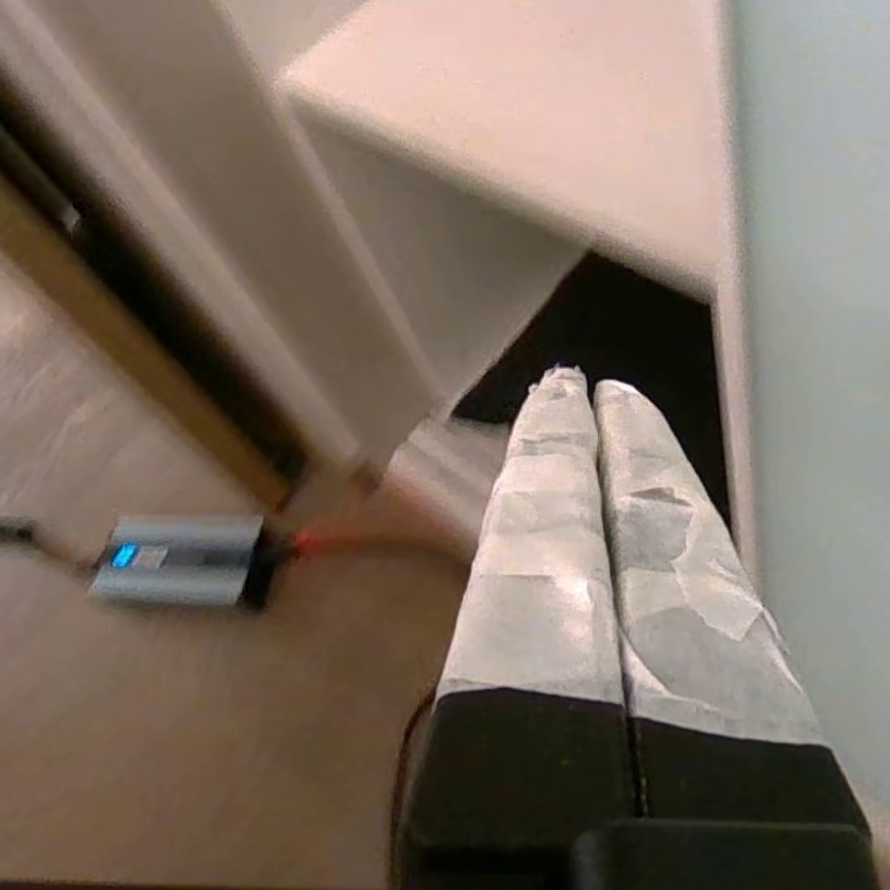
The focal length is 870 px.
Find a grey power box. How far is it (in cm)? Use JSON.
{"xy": [195, 562], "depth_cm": 108.0}
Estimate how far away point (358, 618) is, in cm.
104.3
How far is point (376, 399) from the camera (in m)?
1.004
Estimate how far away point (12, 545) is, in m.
1.241
